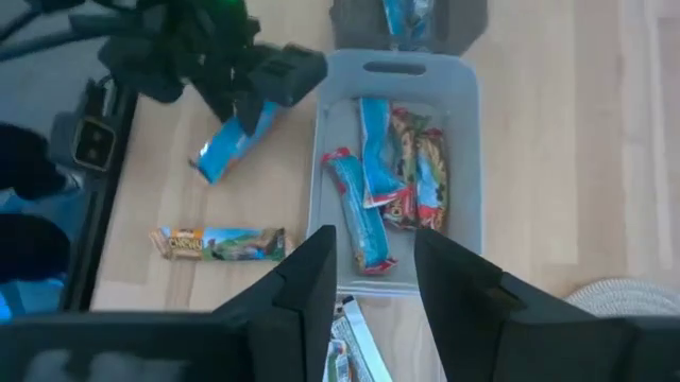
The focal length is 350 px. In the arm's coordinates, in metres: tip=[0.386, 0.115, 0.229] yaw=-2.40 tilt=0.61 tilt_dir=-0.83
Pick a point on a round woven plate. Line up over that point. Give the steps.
Round woven plate: at (614, 296)
Where the gripper would land: (352, 269)
Error right in the image ≈ 0.250 m
Error up in the image ≈ -0.027 m
Image right, in the arm's axes = (cos(yaw), sin(yaw)) = (cos(-2.40), sin(-2.40)) = (-0.737, -0.675)
Image up, in the arm's axes = (-sin(yaw), cos(yaw)) = (0.675, -0.737)
Move = error right × image right + error up × image up = 0.250 × (-0.737, -0.675) + (-0.027) × (0.675, -0.737) = (-0.202, -0.149) m
New position = tip + move = (0.386, 0.115) + (-0.202, -0.149) = (0.184, -0.034) m
Distance to move = √((-0.202)² + (-0.149)²) = 0.251 m
Lined up before moving (within 0.02 m)? 0.251 ≥ 0.02, so no
